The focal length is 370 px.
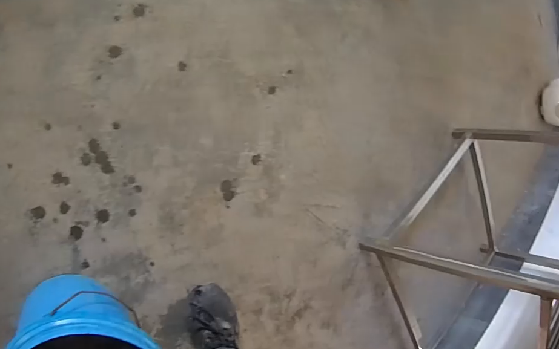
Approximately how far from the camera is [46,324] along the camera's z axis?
36.7 centimetres

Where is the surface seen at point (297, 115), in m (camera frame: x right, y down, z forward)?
(0.042, -0.137, 0.857)

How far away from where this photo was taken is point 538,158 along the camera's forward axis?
5.673 ft

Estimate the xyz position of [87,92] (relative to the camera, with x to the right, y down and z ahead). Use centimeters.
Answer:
(-34.4, -14.6, 59.1)

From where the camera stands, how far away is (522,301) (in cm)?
116.2

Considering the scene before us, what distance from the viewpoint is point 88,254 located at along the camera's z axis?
60.7cm

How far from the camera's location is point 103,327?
0.40m

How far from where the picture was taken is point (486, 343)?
1.11m

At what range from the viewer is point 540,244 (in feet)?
4.27

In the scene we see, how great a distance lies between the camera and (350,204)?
96.8cm

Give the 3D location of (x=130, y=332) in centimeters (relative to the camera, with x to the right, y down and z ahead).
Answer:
(-19.3, 20.2, 42.1)

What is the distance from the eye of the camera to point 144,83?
0.65m
